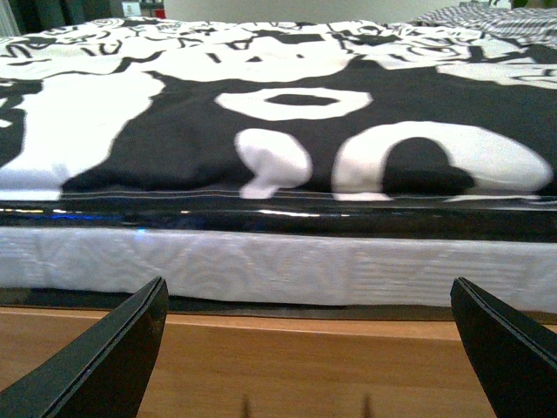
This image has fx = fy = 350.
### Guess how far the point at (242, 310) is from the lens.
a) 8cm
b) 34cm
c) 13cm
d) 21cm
d

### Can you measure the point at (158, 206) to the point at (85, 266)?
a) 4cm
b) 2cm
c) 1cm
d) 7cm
d

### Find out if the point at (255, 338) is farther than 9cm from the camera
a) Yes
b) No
a

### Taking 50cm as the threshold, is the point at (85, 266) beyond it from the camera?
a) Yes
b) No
b

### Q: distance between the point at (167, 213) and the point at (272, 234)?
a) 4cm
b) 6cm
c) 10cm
b

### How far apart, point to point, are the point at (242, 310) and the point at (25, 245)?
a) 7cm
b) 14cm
b

